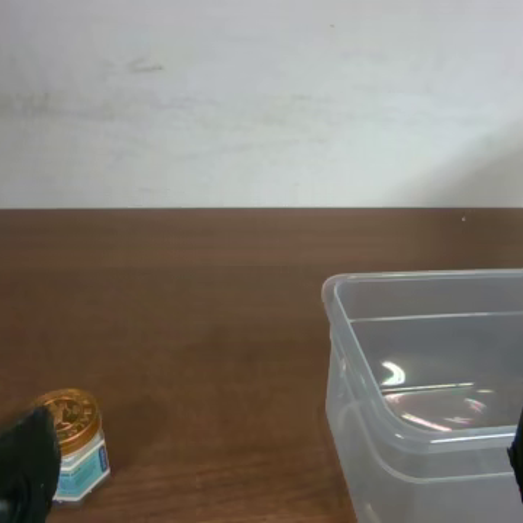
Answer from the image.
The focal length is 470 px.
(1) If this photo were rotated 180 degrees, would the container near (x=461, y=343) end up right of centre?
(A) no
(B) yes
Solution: A
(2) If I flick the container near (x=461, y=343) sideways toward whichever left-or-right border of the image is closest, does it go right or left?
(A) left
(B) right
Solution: B
